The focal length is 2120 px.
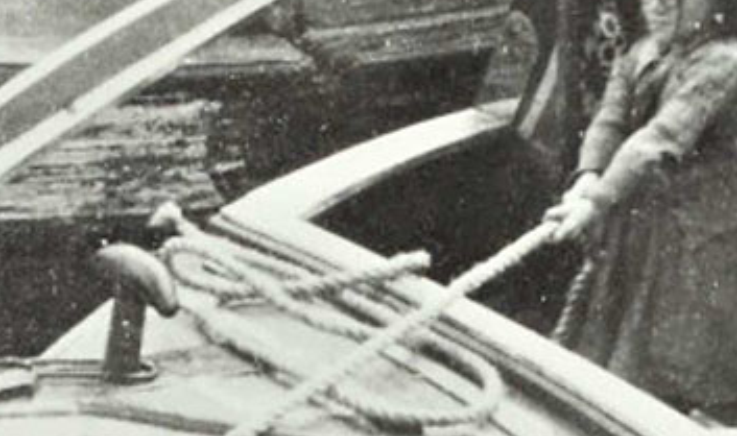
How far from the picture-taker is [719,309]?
3.20 meters

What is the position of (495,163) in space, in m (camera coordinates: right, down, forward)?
(0.22, -0.09, 3.61)

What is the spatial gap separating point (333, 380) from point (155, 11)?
19.7 inches

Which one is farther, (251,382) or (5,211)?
(5,211)

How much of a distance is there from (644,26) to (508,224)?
0.48 m

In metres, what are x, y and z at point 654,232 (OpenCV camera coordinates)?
(0.44, 0.02, 3.22)

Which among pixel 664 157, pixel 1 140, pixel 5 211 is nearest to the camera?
pixel 1 140

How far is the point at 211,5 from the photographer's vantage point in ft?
8.66

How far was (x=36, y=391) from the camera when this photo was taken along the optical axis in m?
2.78

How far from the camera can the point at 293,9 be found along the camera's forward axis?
15.2ft

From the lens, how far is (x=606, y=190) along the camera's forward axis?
303cm

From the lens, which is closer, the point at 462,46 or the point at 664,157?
the point at 664,157

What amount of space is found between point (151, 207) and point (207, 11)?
5.70 feet

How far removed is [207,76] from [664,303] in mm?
1616

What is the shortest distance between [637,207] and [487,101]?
1.81ft

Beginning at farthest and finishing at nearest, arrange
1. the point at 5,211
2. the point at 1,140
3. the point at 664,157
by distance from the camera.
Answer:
the point at 5,211 → the point at 664,157 → the point at 1,140

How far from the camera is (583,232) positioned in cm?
319

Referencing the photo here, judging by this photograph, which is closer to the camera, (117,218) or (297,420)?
(297,420)

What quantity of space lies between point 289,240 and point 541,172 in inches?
23.4

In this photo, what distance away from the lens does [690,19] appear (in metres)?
3.09

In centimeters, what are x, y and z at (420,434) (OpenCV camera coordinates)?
(7, 27, 265)

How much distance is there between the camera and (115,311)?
2.79m

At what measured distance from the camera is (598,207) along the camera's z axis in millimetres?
3030
